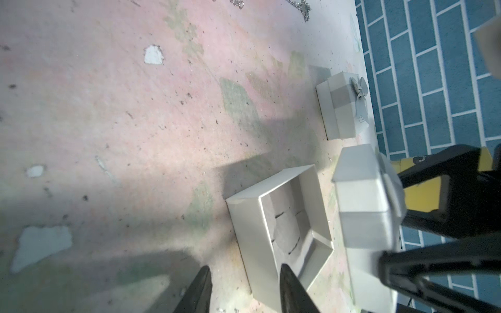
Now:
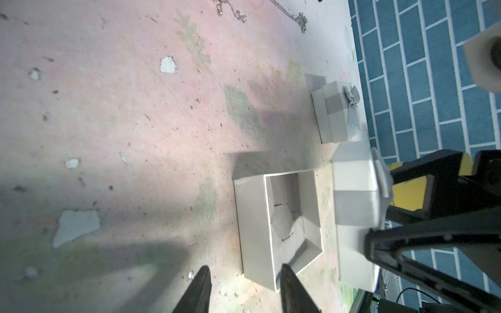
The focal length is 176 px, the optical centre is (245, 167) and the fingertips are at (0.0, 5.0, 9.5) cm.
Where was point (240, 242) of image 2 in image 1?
[240, 251]
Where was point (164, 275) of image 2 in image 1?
[152, 295]
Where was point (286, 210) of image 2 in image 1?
[289, 216]
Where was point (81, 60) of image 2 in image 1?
[45, 48]
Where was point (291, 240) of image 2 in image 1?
[298, 248]
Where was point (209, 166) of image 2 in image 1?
[203, 168]
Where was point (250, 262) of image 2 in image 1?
[252, 275]
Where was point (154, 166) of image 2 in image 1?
[139, 171]
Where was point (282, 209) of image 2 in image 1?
[285, 217]
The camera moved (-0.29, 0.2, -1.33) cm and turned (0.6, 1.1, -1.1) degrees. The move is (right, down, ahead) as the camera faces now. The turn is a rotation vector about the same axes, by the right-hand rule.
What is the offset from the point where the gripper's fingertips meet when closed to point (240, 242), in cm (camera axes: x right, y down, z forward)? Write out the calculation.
Same point in image 1: (240, 251)
Lens distortion: small
Without the rotation = (240, 251) rotated by (-0.6, -1.1, 1.1) degrees = (235, 253)
Parallax in y = 253 − 242 = 11 px
Pixels from centre = 253 − 167 = 86 px
Depth = (focal length × move down − pixels from centre × move ahead) ÷ parallax = (176 × 0.2 − 86 × (-1.33)) ÷ 11 = (35.2 − (-114.38)) ÷ 11 = 149.58 ÷ 11 = 13.6 cm
Right of the camera ≈ -0.3 cm
Down from the camera ≈ 5.3 cm
Offset = (right, down, depth) − fingertips = (-0.3, 5.3, 13.6) − (0.0, 5.0, 9.5) = (-0.3, 0.3, 4.1) cm
Is that point where the fingertips would close? no
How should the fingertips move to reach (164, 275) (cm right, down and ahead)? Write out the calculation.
Same point in image 1: (152, 295)
Lens distortion: small
Without the rotation = (152, 295) rotated by (-0.6, -1.1, 1.1) degrees = (144, 297)
Parallax in y = 297 − 275 = 22 px
Pixels from centre = 297 − 167 = 130 px
Depth = (focal length × move down − pixels from centre × move ahead) ÷ parallax = (176 × 0.2 − 130 × (-1.33)) ÷ 22 = (35.2 − (-172.9)) ÷ 22 = 208.1 ÷ 22 = 9.5 cm
Right of the camera ≈ -4.3 cm
Down from the camera ≈ 5.4 cm
Offset = (right, down, depth) − fingertips = (-4.3, 5.4, 9.5) − (0.0, 5.0, 9.5) = (-4.3, 0.4, 0.0) cm
Is that point where the fingertips would close? maybe
